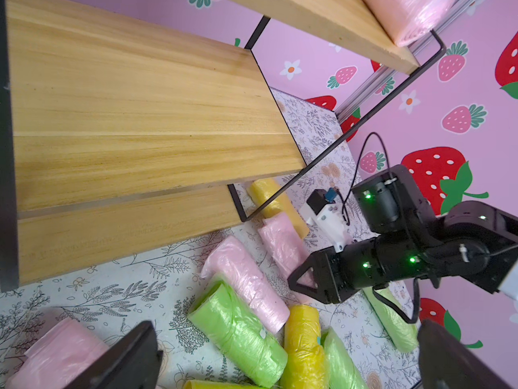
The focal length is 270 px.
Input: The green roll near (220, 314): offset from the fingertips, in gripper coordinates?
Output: left 8.8 centimetres, down 19.9 centimetres and forward 16.0 centimetres
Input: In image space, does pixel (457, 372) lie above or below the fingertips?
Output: below
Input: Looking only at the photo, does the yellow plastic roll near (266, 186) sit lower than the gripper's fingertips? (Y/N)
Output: N
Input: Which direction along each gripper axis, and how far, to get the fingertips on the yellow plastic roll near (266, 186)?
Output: left 4.7 centimetres, down 14.3 centimetres and forward 35.8 centimetres
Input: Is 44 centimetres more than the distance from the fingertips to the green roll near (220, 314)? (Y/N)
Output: Y
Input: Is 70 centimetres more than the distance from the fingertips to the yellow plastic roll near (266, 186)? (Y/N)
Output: Y
